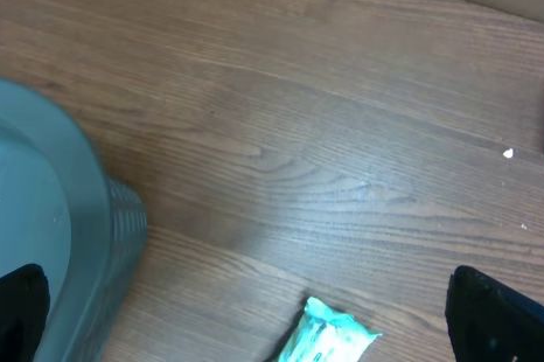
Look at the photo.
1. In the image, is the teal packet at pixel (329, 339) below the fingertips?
Yes.
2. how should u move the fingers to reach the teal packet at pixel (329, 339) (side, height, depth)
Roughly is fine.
89 mm right; 267 mm down; 191 mm forward.
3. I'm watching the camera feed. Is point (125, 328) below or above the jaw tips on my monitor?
Below.
